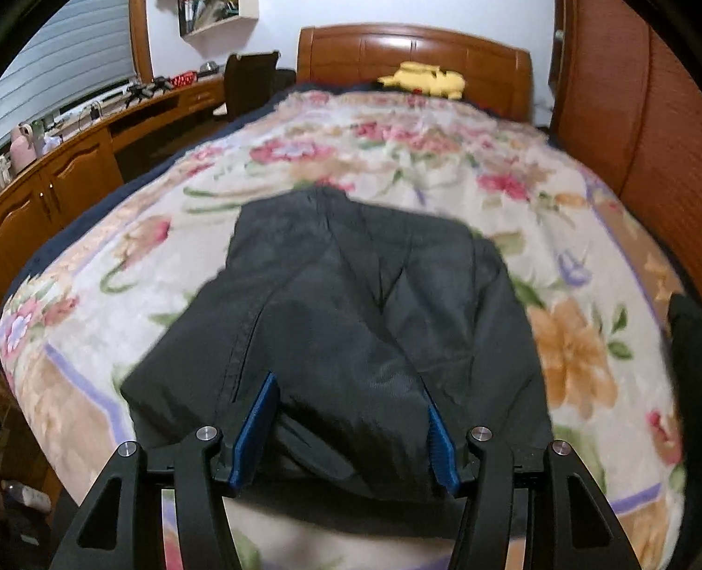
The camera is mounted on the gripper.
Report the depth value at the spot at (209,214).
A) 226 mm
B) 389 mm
B)
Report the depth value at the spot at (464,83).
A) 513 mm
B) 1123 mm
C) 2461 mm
B)
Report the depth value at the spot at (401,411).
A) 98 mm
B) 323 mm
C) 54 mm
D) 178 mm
A)
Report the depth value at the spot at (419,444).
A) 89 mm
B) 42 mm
A)
